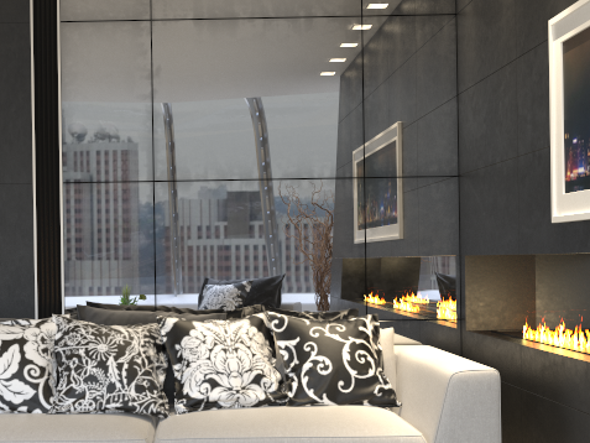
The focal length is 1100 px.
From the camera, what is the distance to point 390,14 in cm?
609

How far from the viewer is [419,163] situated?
6076 mm

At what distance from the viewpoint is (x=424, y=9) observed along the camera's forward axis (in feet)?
20.0

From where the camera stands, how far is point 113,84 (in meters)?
5.93

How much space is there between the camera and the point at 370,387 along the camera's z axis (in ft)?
17.4

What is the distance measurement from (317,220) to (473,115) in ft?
3.21

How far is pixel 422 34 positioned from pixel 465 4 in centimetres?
29

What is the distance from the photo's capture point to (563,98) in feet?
14.5

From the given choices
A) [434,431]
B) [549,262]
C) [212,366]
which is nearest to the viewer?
[434,431]

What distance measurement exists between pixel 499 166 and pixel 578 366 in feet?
4.35

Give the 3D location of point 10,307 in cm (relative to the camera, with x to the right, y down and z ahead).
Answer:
(-154, 47, 584)

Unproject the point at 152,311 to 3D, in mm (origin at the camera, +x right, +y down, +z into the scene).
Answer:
(-772, 487, 5910)

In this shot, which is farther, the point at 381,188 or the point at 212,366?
the point at 381,188

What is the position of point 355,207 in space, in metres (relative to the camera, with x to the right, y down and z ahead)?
(0.32, -0.08, 6.03)

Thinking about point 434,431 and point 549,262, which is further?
point 549,262

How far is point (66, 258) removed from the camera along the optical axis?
231 inches

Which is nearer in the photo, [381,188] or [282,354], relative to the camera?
[282,354]

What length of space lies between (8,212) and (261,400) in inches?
71.0

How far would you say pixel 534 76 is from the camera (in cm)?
478

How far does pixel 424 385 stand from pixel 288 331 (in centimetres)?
76

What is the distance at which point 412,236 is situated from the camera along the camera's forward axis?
606 centimetres

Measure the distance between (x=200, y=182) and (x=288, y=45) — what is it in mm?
885

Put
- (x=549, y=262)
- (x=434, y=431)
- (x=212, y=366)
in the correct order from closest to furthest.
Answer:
(x=434, y=431)
(x=212, y=366)
(x=549, y=262)
